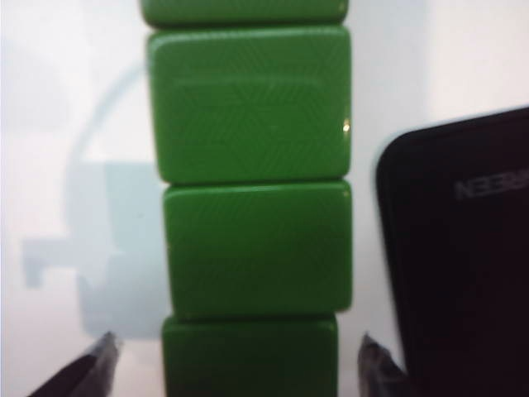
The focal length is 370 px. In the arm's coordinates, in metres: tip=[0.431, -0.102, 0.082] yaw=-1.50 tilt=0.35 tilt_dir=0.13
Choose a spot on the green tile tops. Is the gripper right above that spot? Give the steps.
Green tile tops: at (252, 249)
Where the gripper would land: (234, 349)
Offset right in the image ≈ 0.004 m
Offset up in the image ≈ 0.028 m
Image right, in the arm's axes = (cos(yaw), sin(yaw)) = (cos(-1.50), sin(-1.50)) = (0.071, -0.997)
Image up, in the arm's axes = (-sin(yaw), cos(yaw)) = (0.997, 0.071)
Move = offset right · image right + offset up · image up = 0.004 · (0.071, -0.997) + 0.028 · (0.997, 0.071) = (0.028, -0.002) m
New position = tip + move = (0.431, -0.102) + (0.028, -0.002) = (0.459, -0.104) m
Distance to move = √(0.028² + (-0.002)²) = 0.028 m
Lined up (within 0.02 m)? 0.028 ≥ 0.02, so no
